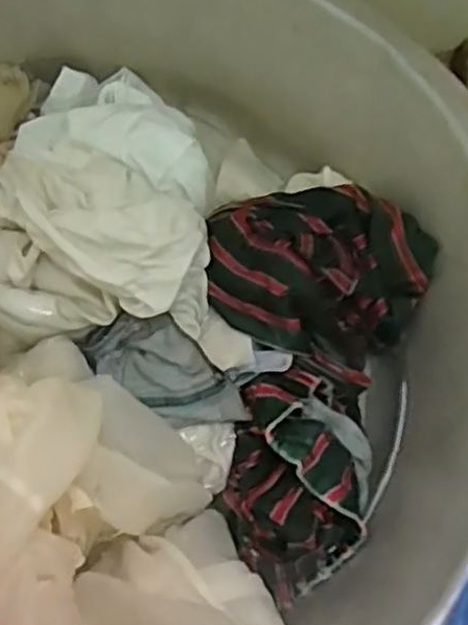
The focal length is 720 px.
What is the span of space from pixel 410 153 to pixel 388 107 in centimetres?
3.9

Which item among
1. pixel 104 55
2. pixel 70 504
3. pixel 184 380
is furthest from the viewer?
pixel 104 55

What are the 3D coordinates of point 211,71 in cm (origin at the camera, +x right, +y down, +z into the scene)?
(-2.2, -21.4, 63.6)

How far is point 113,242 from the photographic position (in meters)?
0.51

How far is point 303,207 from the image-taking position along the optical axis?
0.58m

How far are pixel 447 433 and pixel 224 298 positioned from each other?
0.589 feet

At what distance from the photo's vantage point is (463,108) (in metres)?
0.52

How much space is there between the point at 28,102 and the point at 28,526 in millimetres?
408

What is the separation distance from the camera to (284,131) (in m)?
0.63

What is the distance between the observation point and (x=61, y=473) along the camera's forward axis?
405 millimetres

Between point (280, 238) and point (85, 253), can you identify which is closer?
point (85, 253)

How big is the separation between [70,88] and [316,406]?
0.36 metres

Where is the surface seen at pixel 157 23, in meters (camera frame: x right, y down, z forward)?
(-0.069, -0.254, 0.621)

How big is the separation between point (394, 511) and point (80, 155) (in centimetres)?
35.0

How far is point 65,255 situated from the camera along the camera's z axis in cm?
51.8

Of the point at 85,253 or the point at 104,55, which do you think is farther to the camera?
the point at 104,55

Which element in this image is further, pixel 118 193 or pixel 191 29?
pixel 191 29

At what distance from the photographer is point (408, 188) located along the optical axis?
57.1cm

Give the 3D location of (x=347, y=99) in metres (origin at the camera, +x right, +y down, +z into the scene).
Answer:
(0.087, -0.170, 0.589)

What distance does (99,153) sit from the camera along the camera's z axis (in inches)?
22.21

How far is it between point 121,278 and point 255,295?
0.341 feet

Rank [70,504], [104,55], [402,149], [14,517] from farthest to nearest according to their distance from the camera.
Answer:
[104,55]
[402,149]
[70,504]
[14,517]

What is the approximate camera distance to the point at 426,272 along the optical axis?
1.801 feet
